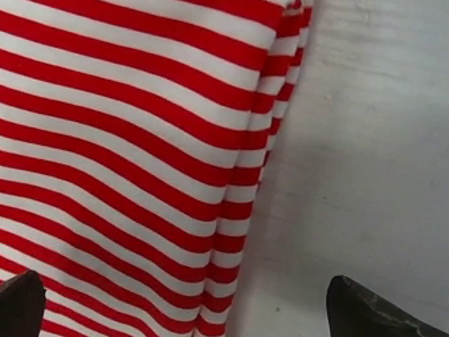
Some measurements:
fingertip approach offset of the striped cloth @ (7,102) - 4.4 cm
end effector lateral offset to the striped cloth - 5.3 cm left
